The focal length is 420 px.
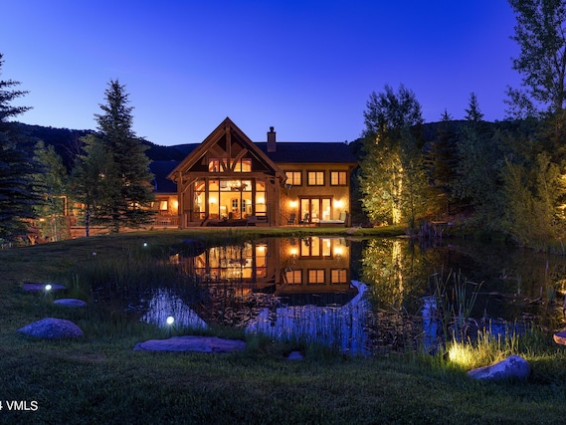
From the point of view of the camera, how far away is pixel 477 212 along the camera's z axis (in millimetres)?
24070

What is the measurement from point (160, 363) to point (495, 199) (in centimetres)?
2188

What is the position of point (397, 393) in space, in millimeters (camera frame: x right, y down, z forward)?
(977, 1545, 3620)

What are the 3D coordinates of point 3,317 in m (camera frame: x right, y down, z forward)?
(-4.13, 1.54, 6.28)

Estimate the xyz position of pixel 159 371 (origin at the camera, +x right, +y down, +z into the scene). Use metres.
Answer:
(-1.14, 1.47, 3.92)

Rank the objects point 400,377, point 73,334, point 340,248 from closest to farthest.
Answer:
1. point 400,377
2. point 73,334
3. point 340,248

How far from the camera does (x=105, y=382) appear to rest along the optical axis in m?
3.65

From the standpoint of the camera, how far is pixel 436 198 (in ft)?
104

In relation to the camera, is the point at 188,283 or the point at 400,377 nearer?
the point at 400,377

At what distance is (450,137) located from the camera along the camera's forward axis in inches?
1340

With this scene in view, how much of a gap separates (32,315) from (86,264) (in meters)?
5.03

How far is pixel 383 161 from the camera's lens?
1152 inches

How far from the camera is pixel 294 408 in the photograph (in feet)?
10.7

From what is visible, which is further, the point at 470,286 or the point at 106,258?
the point at 106,258

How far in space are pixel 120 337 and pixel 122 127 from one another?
1991cm

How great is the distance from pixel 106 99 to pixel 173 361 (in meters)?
22.1

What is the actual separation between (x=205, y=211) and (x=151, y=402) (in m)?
24.5

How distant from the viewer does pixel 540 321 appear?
7.21m

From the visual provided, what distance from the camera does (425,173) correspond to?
99.4 ft

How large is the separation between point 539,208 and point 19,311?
1807 centimetres

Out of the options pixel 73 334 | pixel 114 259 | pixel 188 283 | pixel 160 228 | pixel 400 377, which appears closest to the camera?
pixel 400 377

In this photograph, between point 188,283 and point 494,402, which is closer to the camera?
point 494,402

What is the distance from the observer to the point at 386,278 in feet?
37.9
